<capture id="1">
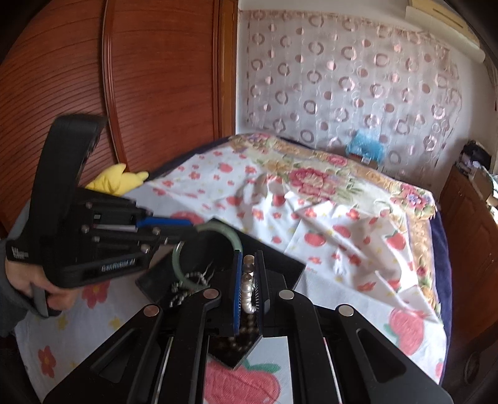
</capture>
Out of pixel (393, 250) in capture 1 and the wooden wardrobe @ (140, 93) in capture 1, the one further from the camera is the wooden wardrobe @ (140, 93) in capture 1.
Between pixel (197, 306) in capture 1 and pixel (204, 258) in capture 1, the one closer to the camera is pixel (197, 306) in capture 1.
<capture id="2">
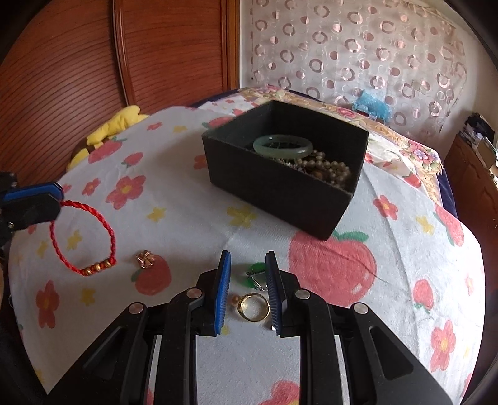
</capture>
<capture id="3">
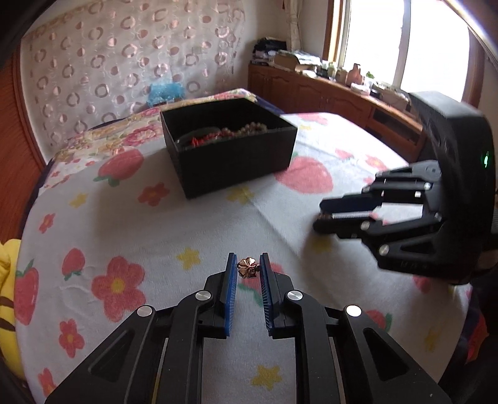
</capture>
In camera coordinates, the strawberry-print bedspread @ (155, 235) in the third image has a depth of 153 mm.
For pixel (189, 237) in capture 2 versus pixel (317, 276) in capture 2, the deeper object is pixel (189, 237) in capture 2.
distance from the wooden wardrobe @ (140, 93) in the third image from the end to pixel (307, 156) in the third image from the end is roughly 1027 mm
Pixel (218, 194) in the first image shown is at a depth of 796 mm.
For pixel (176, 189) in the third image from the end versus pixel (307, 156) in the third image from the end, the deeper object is pixel (307, 156) in the third image from the end.
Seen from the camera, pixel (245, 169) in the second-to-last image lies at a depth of 148 mm.
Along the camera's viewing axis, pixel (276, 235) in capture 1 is 636 mm out.
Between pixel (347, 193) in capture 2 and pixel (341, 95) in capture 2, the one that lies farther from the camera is pixel (341, 95) in capture 2.
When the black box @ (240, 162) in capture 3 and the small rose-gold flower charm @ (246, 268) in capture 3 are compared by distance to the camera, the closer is the small rose-gold flower charm.
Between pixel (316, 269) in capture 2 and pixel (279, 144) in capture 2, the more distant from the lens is pixel (279, 144) in capture 2.
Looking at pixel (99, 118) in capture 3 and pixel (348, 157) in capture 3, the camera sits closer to pixel (348, 157) in capture 3.
